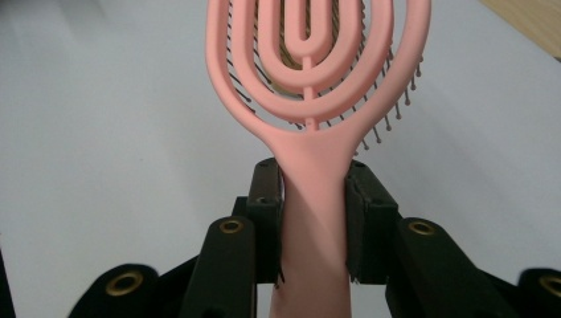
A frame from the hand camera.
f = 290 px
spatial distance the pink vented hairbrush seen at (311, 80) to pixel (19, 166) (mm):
312
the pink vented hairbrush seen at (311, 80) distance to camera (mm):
89
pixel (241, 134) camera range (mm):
260
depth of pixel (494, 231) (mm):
213
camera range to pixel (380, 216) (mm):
71
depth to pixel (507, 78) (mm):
259
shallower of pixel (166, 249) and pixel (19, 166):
pixel (166, 249)
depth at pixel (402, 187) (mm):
231
